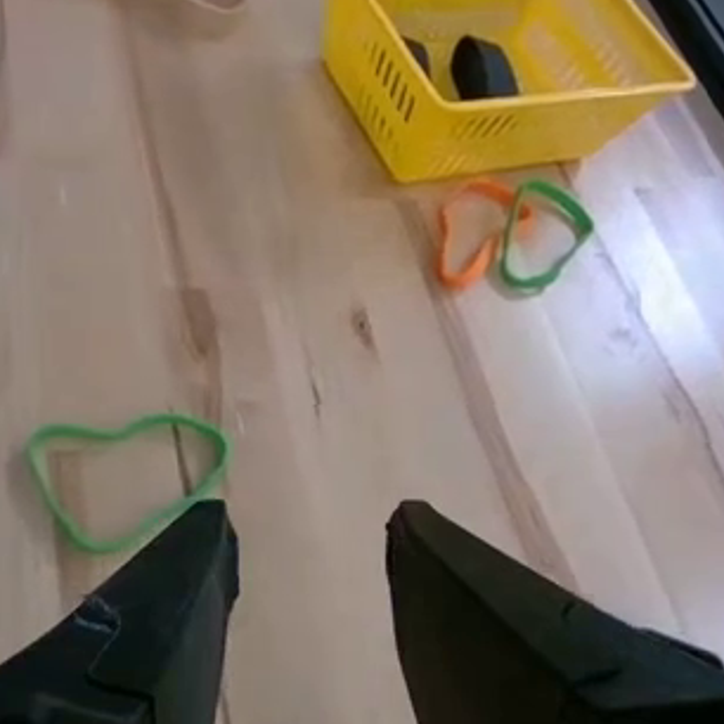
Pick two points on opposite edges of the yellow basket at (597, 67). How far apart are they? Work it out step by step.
Physical size ≈ 16.2 cm
Edge pixels: (337, 85), (692, 85)
Size in pixels = 692 - 337 = 355 px
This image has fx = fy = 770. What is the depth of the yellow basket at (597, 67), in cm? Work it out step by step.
Distance = focal length · physical size / size in pixels = 770 · 16.2 / 355 = 35.1 cm
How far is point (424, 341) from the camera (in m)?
0.316
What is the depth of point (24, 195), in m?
0.300
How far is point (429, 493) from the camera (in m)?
0.283
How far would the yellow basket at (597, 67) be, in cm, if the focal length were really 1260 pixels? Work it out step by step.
Distance = focal length · physical size / size in pixels = 1260 · 16.2 / 355 = 57.5 cm
